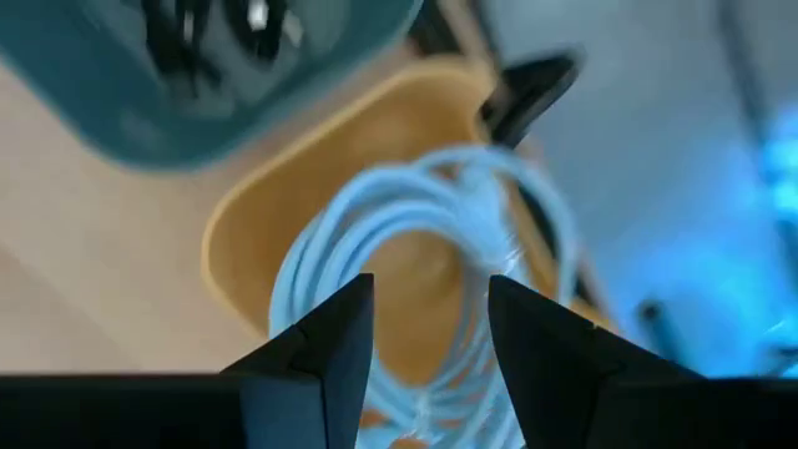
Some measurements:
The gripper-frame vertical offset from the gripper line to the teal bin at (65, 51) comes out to 0.063 m up.
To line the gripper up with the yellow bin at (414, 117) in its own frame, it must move 0.032 m up.
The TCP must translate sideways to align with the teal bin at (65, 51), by 0.140 m to the left.
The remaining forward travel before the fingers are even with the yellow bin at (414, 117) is 0.128 m.
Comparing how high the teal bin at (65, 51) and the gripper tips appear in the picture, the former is higher.
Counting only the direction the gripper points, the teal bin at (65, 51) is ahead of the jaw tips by 0.074 m.
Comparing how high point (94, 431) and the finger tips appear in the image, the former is lower.
